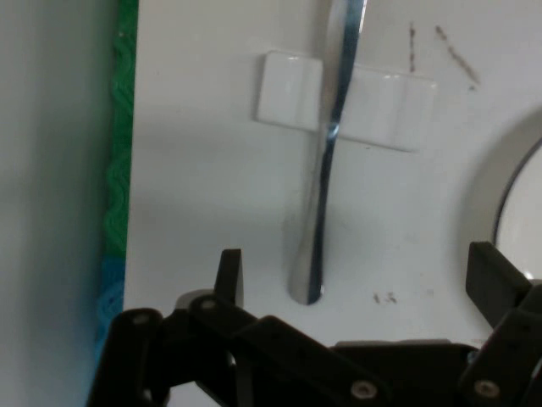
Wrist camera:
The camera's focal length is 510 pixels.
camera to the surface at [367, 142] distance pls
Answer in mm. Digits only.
315

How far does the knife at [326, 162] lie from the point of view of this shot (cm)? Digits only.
32.5

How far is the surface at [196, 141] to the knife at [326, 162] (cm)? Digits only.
8.8

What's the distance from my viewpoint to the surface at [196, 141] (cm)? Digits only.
34.2

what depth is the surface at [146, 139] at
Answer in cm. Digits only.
34.7

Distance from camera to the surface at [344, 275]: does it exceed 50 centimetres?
No

